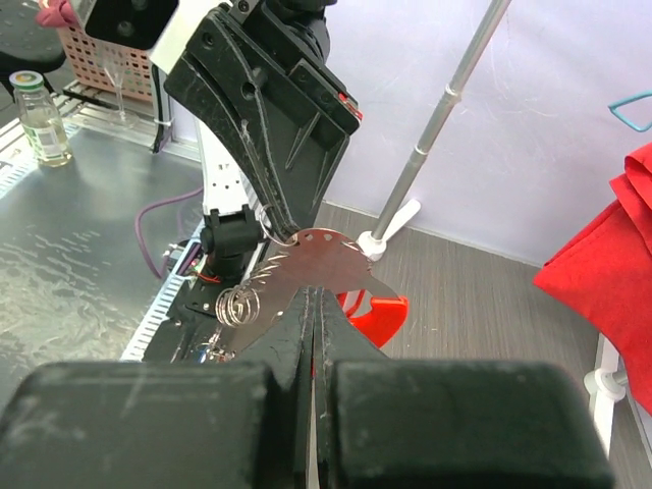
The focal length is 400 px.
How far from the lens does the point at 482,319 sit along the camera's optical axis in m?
0.756

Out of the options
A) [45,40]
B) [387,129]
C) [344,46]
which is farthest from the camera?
[45,40]

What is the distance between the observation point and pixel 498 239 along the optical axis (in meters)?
0.928

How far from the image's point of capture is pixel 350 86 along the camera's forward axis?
2.449 ft

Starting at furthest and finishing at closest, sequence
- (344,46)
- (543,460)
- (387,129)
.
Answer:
1. (387,129)
2. (344,46)
3. (543,460)

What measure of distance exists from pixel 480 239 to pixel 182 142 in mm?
712

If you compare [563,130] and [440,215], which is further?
[440,215]

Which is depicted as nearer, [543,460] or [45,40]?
[543,460]

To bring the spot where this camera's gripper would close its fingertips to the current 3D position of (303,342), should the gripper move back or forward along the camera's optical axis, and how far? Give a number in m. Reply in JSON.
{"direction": "back", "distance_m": 0.057}

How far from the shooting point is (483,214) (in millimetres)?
887

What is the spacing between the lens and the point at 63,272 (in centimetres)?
63.5

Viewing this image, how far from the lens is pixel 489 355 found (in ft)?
2.320

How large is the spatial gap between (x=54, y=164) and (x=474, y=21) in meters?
0.801

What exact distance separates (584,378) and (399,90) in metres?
0.621

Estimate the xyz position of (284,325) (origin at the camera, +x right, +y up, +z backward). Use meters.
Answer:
(-0.009, -0.020, -0.104)

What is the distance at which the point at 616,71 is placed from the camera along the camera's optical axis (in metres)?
0.639

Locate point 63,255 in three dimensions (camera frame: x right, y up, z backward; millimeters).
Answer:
(-424, -10, -655)

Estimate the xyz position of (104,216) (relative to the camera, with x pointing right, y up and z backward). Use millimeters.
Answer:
(-394, 59, -724)

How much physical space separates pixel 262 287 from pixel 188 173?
72.0 centimetres

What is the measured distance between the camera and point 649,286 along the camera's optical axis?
1.827ft

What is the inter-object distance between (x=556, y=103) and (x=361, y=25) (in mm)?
365

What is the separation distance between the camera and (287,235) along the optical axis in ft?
0.642

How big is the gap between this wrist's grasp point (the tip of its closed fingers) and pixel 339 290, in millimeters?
54

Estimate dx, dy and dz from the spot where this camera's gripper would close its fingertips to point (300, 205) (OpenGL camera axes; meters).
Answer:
(-0.008, 0.040, -0.050)

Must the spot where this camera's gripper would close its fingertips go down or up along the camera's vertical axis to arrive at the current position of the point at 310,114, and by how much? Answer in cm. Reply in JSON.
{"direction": "up", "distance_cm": 9.5}

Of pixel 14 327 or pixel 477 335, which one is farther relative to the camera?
pixel 477 335

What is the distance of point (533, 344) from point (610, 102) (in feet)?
1.457
